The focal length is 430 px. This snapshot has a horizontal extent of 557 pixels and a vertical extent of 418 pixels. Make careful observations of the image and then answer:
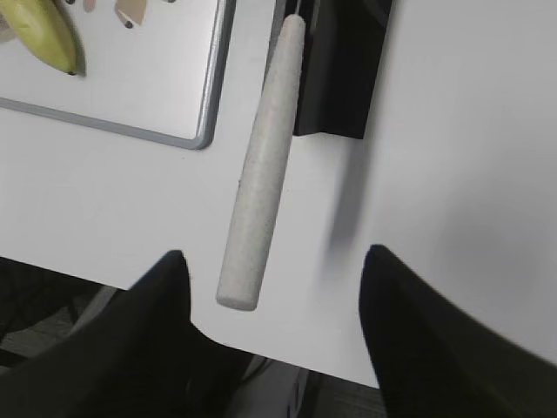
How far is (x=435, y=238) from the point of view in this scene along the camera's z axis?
306mm

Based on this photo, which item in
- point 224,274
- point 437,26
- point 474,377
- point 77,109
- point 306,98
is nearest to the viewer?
point 474,377

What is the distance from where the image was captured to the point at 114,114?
33.5cm

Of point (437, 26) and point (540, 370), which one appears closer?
point (540, 370)

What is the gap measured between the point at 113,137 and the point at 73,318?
1113mm

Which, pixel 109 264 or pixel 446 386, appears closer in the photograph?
pixel 446 386

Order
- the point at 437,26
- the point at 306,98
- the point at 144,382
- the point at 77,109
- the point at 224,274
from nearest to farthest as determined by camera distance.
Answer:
the point at 144,382 < the point at 224,274 < the point at 306,98 < the point at 437,26 < the point at 77,109

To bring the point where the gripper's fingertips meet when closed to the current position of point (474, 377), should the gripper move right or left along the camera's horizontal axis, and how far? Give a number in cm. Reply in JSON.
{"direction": "right", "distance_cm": 3.0}

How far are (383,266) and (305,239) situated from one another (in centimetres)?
22.2

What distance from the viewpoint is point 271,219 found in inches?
7.08

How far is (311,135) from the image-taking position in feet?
1.02

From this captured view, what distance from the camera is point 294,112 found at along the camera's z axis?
18.1 centimetres

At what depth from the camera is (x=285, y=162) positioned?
0.590 feet

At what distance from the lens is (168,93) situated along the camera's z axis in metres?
0.32

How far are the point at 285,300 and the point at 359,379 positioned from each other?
84 millimetres

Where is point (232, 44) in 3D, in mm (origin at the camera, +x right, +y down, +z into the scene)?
(-35, -108, 313)

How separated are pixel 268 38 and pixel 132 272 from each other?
21.7cm

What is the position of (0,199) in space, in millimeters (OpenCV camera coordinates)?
(-242, 6, 373)

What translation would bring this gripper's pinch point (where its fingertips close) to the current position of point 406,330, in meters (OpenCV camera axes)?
(0.027, 0.002, -0.035)

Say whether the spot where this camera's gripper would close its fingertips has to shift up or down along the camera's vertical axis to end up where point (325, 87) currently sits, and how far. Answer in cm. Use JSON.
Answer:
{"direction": "up", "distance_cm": 9.1}

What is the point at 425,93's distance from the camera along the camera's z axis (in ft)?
0.96

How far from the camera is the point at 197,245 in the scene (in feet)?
1.13

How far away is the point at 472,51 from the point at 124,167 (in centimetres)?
26.8

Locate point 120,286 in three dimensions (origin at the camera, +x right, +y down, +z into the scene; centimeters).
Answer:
(-13.5, 8.0, 36.4)

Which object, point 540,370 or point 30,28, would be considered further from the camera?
point 30,28

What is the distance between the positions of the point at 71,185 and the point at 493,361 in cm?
35.7

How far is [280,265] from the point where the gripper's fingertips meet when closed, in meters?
0.21
